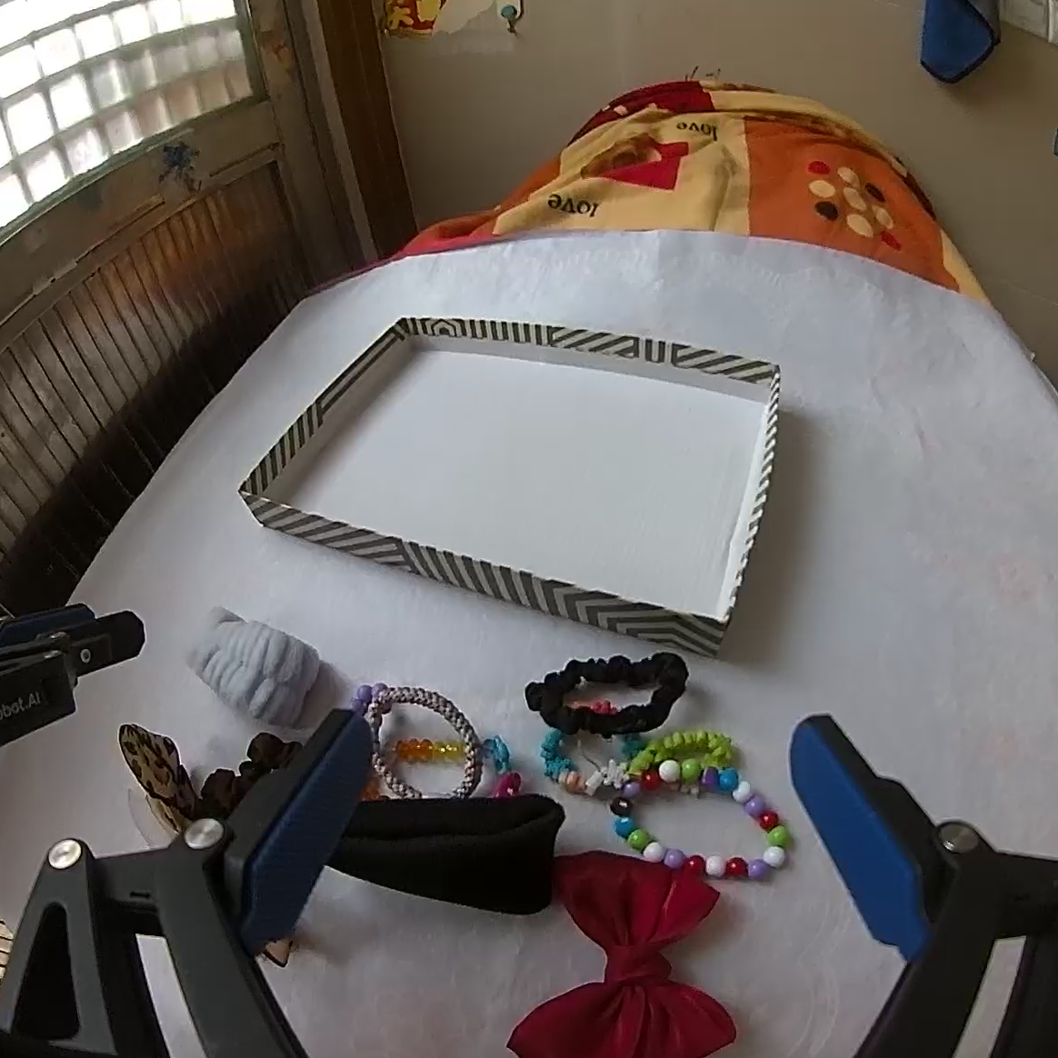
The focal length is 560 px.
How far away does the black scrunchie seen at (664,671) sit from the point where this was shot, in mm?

250 mm

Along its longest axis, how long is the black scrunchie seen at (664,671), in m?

0.073 m

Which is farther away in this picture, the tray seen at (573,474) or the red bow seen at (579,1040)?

the tray

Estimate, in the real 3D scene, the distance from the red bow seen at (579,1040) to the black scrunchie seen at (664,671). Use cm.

16.7 cm

